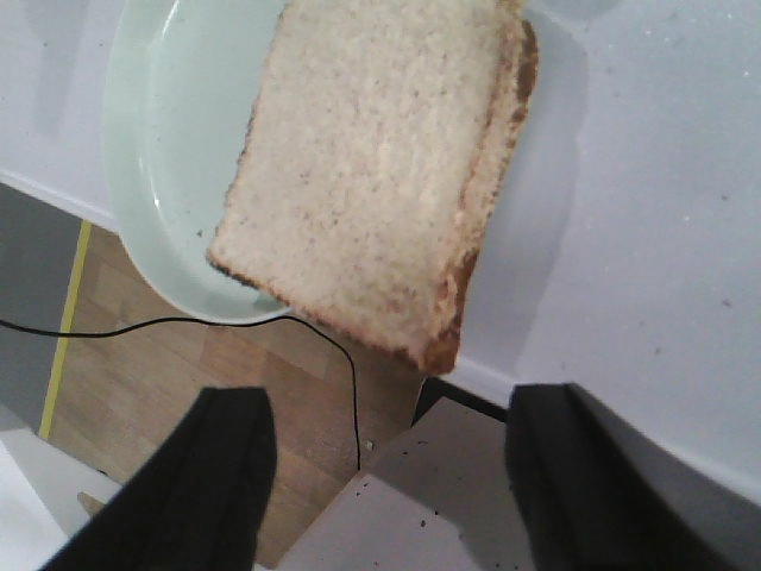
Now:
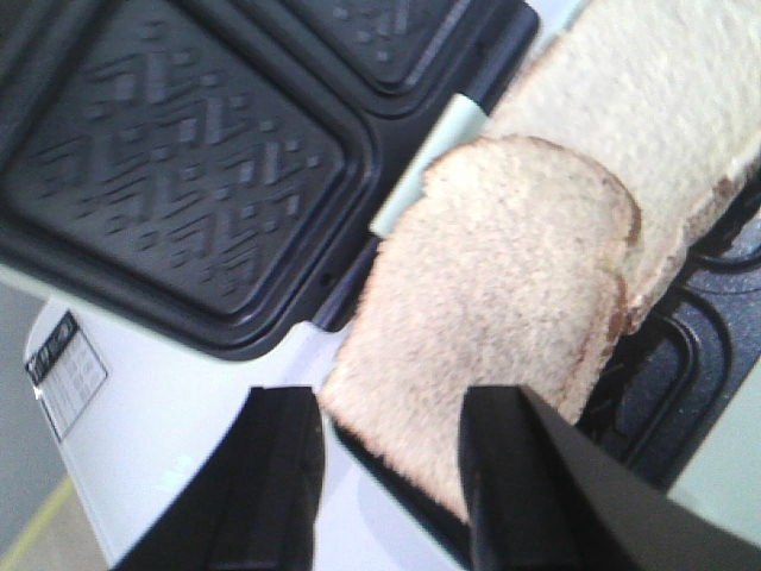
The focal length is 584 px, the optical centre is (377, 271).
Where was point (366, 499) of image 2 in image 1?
out of view
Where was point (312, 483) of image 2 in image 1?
on the gripper
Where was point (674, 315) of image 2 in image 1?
out of view
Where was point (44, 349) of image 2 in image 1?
out of view
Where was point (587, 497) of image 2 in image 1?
on the gripper
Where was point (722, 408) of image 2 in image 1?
out of view
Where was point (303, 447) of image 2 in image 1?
on the gripper
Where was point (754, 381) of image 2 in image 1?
out of view
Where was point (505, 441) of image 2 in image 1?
on the gripper
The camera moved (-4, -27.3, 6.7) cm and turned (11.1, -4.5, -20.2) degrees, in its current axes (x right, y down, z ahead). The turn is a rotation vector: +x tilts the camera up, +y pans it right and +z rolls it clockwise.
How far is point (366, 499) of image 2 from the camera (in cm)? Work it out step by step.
In image 1: out of view, so can't triangulate
Depth by eye ≈ 31.0 cm
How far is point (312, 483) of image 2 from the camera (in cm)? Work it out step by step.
In image 1: it moves with the camera, so can't triangulate
Depth by eye ≈ 9.6 cm
